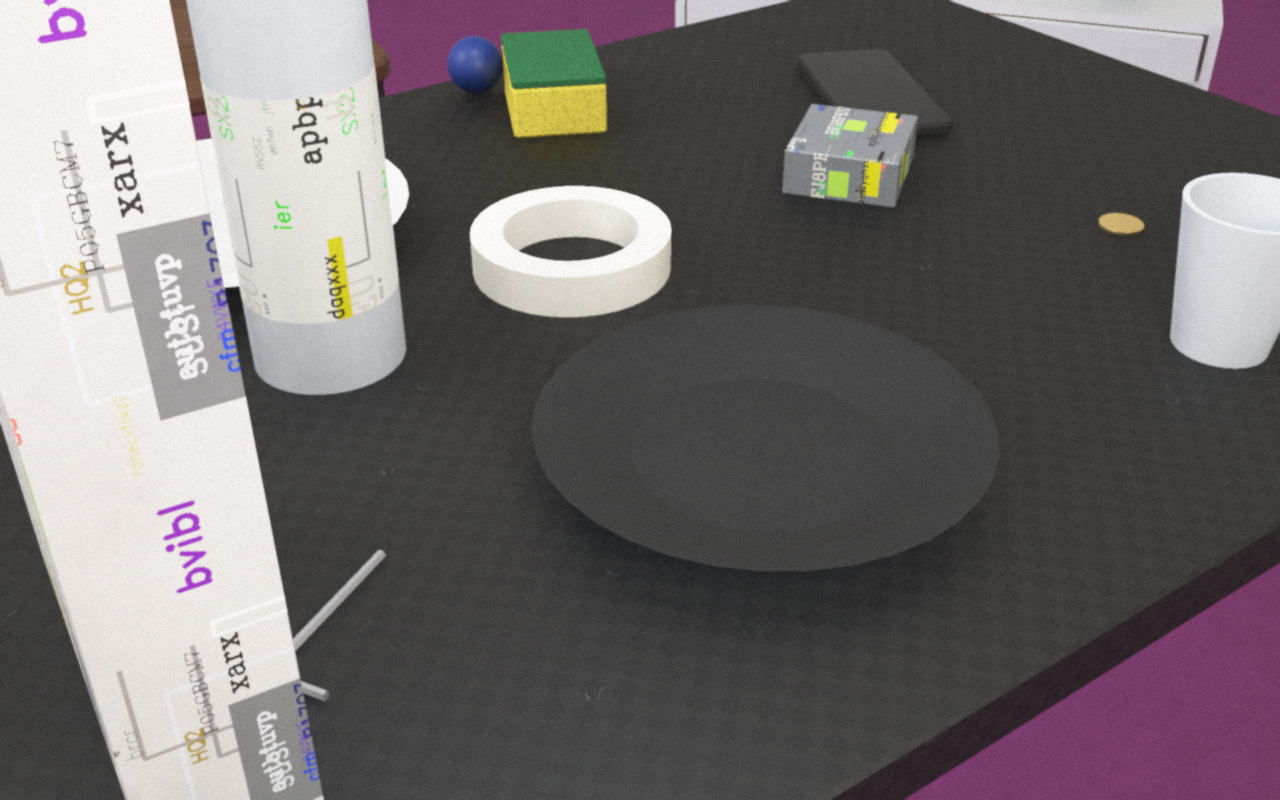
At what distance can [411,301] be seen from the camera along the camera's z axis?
0.74 m

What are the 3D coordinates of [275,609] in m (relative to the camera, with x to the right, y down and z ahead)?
(-0.106, 0.061, 0.400)

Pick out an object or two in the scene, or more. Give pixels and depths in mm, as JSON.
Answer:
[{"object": "ball", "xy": [475, 64], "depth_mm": 969}, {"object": "phone", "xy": [873, 86], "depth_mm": 984}]

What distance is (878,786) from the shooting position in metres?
0.48

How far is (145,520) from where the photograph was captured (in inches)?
14.29

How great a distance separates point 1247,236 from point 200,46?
479 mm

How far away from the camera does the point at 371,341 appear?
0.66 metres

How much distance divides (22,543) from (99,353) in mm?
281

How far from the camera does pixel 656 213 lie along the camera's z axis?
0.78 metres

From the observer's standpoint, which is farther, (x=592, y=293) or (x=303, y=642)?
(x=592, y=293)

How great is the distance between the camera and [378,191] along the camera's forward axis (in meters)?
0.64

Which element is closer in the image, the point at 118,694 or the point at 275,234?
the point at 118,694

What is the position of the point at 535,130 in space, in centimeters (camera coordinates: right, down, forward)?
(-7.0, -18.2, 92.5)

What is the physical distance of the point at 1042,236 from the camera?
0.81 m

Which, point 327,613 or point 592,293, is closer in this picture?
point 327,613

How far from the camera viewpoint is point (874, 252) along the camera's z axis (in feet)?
2.59

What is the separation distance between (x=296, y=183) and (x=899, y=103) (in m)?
0.50

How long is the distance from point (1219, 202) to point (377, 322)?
1.394ft
